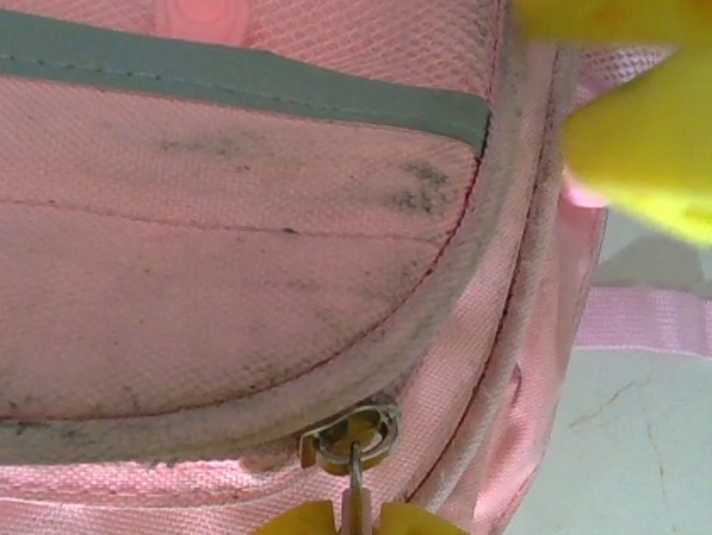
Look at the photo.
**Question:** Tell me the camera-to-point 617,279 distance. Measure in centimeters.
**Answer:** Approx. 27.4 cm.

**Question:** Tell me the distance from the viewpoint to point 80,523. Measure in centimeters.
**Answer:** Approx. 10.3 cm.

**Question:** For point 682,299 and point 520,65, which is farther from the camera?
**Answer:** Point 682,299.

